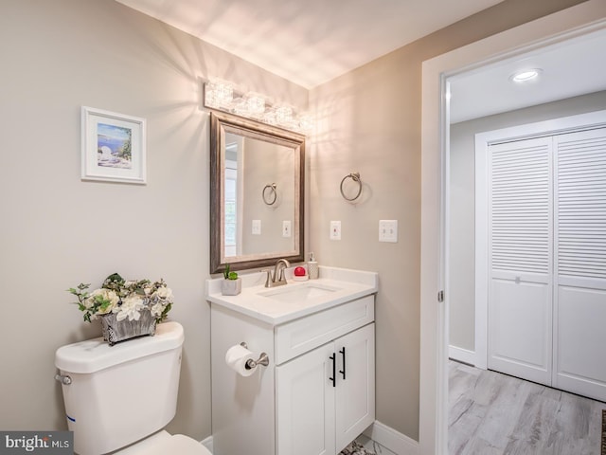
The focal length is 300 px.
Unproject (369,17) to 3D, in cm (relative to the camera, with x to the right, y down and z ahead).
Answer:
(33, -103, 148)

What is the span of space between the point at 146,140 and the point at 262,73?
0.90 metres

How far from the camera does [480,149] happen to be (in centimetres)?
276

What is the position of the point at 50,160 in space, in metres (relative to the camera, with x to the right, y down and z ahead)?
(-1.00, -0.26, 1.20)

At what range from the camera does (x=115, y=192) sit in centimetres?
135

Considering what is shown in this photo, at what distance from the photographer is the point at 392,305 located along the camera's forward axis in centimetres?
179

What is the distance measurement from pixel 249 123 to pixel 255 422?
5.20 feet

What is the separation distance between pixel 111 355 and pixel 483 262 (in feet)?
9.45

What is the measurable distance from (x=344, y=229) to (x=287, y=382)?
1.02m

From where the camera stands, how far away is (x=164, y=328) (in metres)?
1.39

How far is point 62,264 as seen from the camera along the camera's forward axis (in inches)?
48.3

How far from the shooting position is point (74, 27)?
4.10 feet

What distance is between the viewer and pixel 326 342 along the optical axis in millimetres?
1526

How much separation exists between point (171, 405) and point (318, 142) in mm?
1771

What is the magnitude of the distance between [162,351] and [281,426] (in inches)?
23.7

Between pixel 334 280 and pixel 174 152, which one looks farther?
pixel 334 280

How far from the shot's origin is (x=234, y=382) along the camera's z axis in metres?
1.50

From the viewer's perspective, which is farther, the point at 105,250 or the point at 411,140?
the point at 411,140

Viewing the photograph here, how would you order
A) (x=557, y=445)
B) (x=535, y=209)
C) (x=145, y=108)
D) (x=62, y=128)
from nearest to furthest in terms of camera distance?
1. (x=62, y=128)
2. (x=145, y=108)
3. (x=557, y=445)
4. (x=535, y=209)

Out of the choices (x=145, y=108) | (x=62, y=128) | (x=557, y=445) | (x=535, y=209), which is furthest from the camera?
(x=535, y=209)

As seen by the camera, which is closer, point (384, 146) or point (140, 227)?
point (140, 227)

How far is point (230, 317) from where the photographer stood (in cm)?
154

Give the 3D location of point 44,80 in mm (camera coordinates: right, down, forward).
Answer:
(-1016, -580, 1187)
